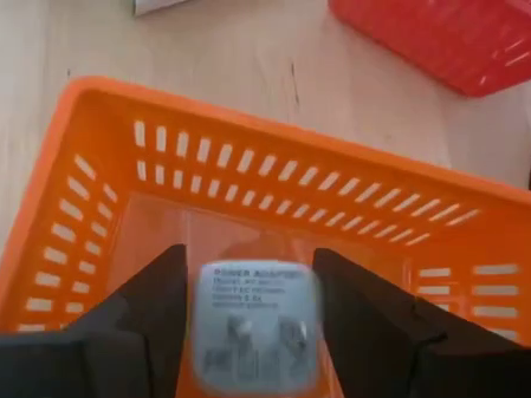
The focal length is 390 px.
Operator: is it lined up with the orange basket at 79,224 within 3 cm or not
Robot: No.
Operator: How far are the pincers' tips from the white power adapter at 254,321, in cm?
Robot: Roughly 2 cm.
